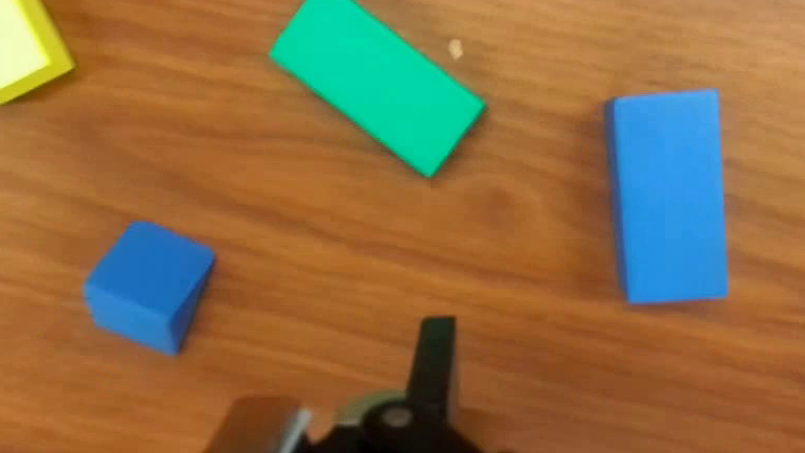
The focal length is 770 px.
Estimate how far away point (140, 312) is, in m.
0.233
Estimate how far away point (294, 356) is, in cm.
25.3
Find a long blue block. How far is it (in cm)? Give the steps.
Position in the image: (670, 199)
Edge pixels: (661, 93), (674, 302)
Size in the image = sqrt((674 - 661)^2 + (302 - 93)^2) = 209 px
Physical size: about 6.0 cm
Distance from the camera = focal length * physical size / size in the image = 770 * 6.0 / 209 = 22.1 cm
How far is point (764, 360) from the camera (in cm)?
24.5
